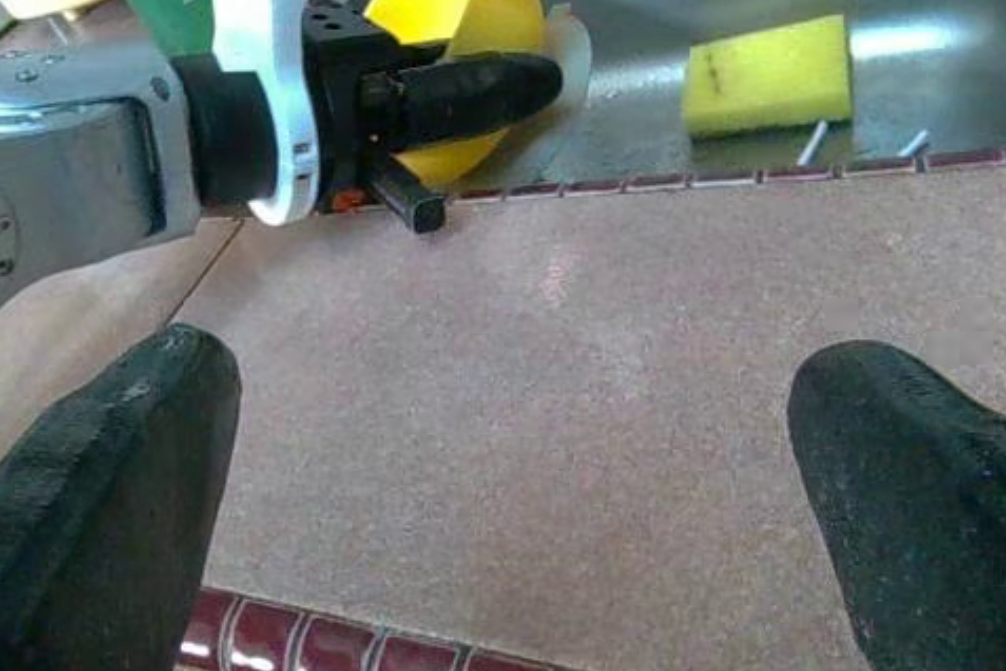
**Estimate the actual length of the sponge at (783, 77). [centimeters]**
9.2 centimeters

